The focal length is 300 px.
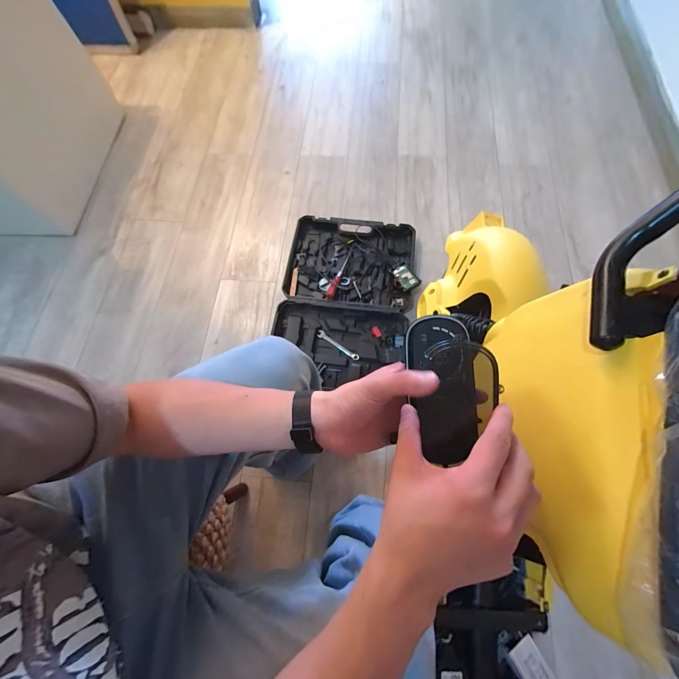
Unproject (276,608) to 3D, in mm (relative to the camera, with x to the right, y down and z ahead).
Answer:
(-68, 294, 328)

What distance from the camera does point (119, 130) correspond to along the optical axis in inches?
49.04

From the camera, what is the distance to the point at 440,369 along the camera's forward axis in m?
0.305

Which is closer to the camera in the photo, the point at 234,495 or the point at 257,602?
the point at 257,602

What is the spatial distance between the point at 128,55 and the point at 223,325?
138.3 centimetres

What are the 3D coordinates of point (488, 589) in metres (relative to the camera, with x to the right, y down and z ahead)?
(0.271, 0.456, 0.546)

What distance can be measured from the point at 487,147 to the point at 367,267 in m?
0.745

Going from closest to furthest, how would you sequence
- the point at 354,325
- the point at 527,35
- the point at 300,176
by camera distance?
the point at 354,325, the point at 300,176, the point at 527,35

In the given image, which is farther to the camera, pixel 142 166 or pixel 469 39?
pixel 469 39

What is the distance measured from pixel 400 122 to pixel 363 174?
324 millimetres

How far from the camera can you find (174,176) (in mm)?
1209

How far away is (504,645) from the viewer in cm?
53.0

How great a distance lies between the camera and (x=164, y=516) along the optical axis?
37.1 centimetres

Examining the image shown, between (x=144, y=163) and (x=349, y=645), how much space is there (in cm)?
154.5

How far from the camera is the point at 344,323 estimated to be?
0.939 meters

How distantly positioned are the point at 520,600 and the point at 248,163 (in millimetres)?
1541

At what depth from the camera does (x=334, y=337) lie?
945 mm

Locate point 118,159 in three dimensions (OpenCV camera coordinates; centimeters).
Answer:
(-85.9, -69.8, 116.5)

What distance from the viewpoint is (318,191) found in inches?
44.42

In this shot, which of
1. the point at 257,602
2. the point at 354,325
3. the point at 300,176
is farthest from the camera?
the point at 300,176

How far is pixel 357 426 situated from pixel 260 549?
703 millimetres

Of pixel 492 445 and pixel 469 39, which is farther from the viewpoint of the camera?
pixel 469 39

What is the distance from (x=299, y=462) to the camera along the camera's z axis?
0.758 metres
